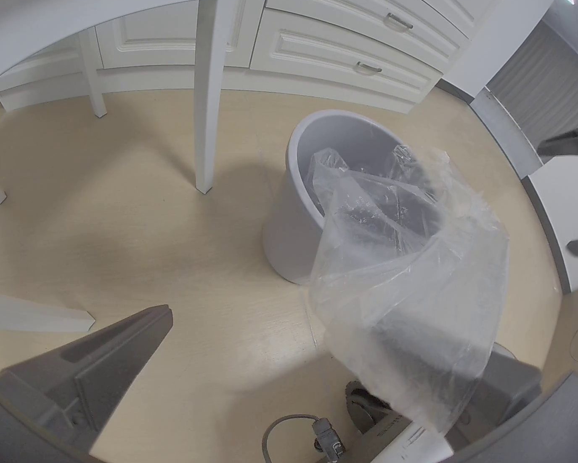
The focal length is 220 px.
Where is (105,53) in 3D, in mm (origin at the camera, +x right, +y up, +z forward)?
(-441, 421, 306)

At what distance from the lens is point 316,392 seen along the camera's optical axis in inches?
13.82

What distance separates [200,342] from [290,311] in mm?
164

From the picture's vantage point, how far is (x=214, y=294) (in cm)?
35.9

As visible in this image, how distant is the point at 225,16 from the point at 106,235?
39.5 centimetres

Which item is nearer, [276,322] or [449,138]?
[276,322]

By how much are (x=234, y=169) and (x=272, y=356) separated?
383 millimetres

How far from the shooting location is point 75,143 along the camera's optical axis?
344 millimetres

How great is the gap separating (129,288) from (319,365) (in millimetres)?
359

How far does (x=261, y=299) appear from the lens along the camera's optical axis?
0.384 m

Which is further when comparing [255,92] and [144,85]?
[255,92]

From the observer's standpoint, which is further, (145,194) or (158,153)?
(158,153)

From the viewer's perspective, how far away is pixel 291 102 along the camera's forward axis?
24.87 inches

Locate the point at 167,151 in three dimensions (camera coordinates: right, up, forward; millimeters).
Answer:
(-274, 176, 424)

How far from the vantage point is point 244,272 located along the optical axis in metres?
0.392

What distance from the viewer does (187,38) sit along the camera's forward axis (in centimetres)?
36.8

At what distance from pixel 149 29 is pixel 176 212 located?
443 millimetres

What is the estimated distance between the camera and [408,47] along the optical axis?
1.717 ft

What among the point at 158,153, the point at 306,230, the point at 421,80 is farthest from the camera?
the point at 421,80

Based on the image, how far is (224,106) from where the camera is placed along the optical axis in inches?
21.00

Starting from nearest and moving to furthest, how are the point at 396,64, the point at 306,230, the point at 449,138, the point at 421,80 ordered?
the point at 306,230
the point at 396,64
the point at 421,80
the point at 449,138

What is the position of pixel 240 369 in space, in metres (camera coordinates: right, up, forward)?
(-0.075, -0.230, 0.326)

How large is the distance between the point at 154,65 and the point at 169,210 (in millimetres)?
405
